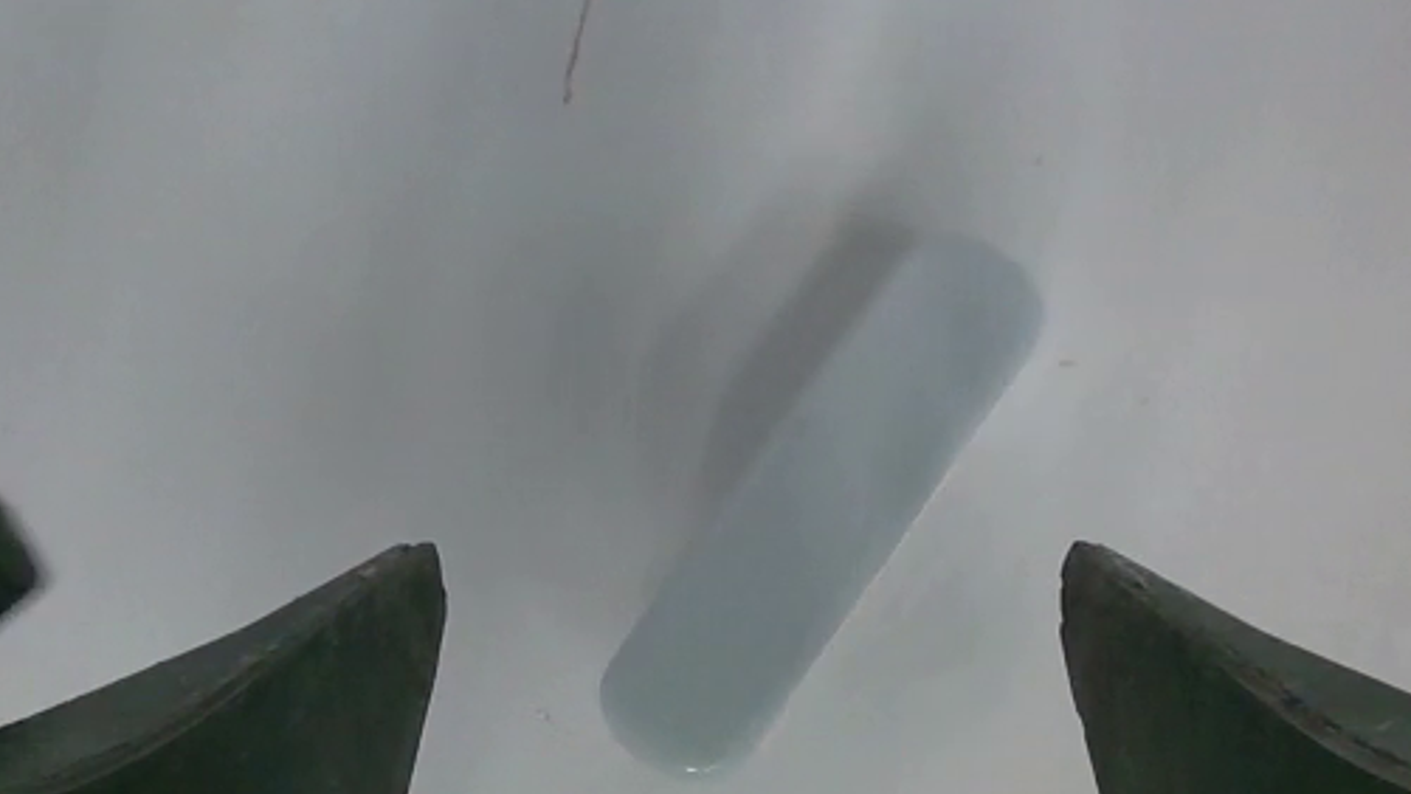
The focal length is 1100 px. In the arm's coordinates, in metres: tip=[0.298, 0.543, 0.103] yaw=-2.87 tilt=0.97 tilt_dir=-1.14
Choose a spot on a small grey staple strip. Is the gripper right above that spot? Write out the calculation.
Small grey staple strip: at (764, 584)
Going straight down, the gripper lands at: (832, 535)
Gap right in the picture ≈ -0.014 m
Gap up in the picture ≈ -0.010 m
Picture right, in the arm's axes = (cos(yaw), sin(yaw)) = (cos(-2.87), sin(-2.87)) = (-0.963, -0.268)
Picture up, in the arm's axes = (-sin(yaw), cos(yaw)) = (0.268, -0.963)
Move = gap right * picture right + gap up * picture up = -0.014 * (-0.963, -0.268) + (-0.010) * (0.268, -0.963) = (0.011, 0.013) m
New position = tip + move = (0.298, 0.543) + (0.011, 0.013) = (0.309, 0.556) m
Length of the move = sqrt(0.011^2 + 0.013^2) = 0.017 m
Lined up (within 0.02 m)? 0.017 < 0.02, so yes
